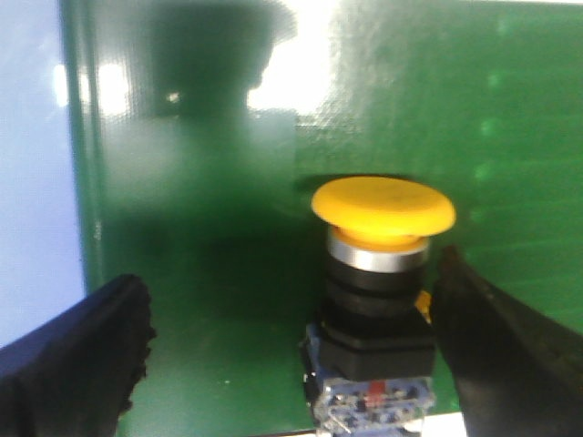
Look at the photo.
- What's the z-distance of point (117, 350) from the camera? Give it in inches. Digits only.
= 3.9
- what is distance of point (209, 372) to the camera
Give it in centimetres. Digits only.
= 15.4
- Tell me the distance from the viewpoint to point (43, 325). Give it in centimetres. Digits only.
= 8.7
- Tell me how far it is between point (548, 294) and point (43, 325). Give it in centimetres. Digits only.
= 16.5
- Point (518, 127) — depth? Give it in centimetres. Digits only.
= 14.7
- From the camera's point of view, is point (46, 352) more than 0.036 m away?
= Yep
